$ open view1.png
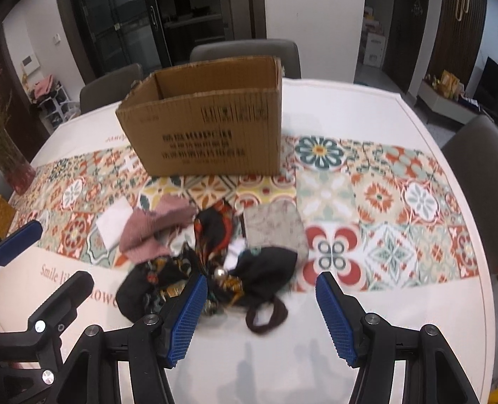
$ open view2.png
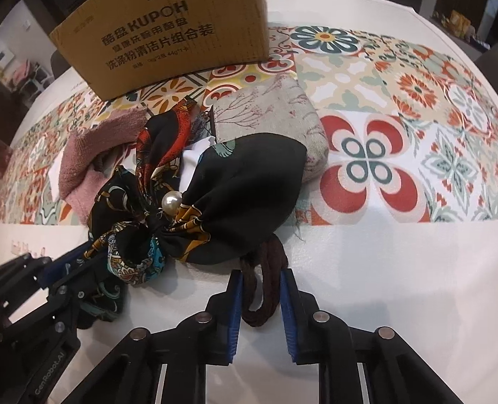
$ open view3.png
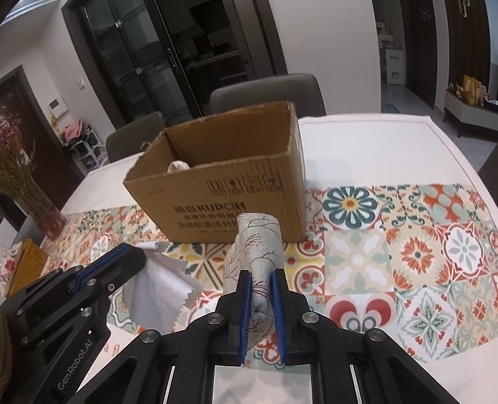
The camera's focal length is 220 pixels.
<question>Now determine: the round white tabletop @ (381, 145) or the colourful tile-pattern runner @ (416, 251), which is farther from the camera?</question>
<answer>The round white tabletop.</answer>
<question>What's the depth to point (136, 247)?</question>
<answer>Around 5.6 in.</answer>
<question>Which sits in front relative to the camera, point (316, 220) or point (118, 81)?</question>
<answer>Point (316, 220).</answer>
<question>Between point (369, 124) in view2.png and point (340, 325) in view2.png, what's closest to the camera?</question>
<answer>Point (340, 325) in view2.png.</answer>
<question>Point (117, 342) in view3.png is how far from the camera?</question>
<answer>Around 10.0 in.</answer>
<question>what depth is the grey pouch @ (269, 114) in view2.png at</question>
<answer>Around 5.7 in.</answer>
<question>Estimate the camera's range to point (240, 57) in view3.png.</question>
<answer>Around 109.8 in.</answer>
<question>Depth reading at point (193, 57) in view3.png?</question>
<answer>Around 122.0 in.</answer>
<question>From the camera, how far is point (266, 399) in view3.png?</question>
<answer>Around 6.4 in.</answer>
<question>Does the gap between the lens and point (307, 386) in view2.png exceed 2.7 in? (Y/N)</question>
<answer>Y.</answer>
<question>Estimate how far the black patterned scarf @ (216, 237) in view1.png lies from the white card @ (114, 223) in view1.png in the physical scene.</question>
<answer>Around 7.8 in.</answer>
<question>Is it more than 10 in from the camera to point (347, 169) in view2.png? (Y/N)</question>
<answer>N.</answer>
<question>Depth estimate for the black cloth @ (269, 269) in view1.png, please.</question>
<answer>Around 8.6 in.</answer>
